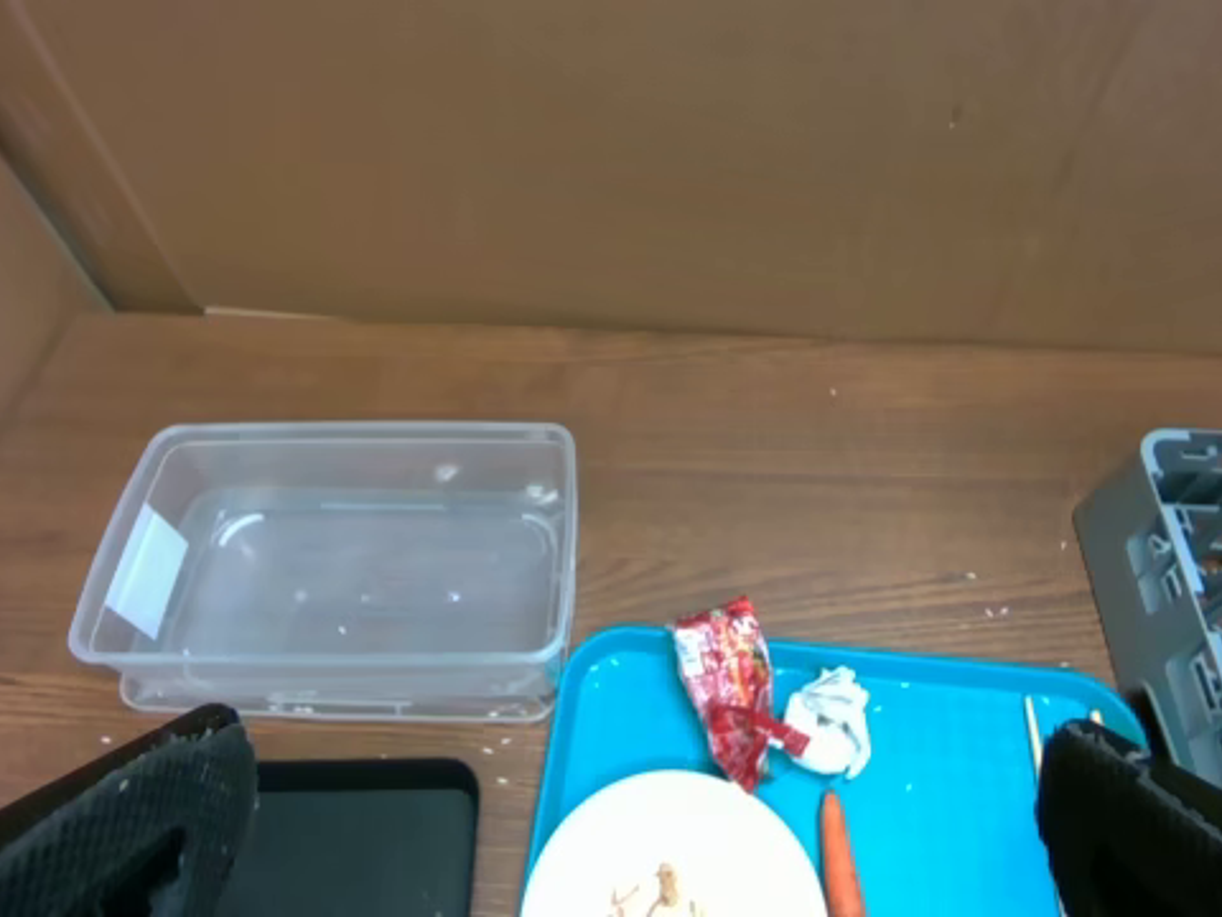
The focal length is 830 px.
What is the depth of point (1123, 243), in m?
0.701
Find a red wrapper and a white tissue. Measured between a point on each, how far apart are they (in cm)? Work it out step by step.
Red wrapper: pixel (724, 653), depth ≈ 59.1 cm
White tissue: pixel (826, 711), depth ≈ 55.8 cm
Difference across the image ≈ 7.3 cm
Depth difference = 59.1 - 55.8 = 3.3 cm
Total distance = √(difference across the image² + depth difference²) = √(7.3² + 3.3²) = 8.0 cm
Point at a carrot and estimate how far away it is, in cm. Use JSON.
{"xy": [836, 857], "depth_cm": 52.6}
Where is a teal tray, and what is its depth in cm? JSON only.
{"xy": [943, 793], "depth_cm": 56.0}
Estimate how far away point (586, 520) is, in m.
0.691
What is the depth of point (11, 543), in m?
0.674
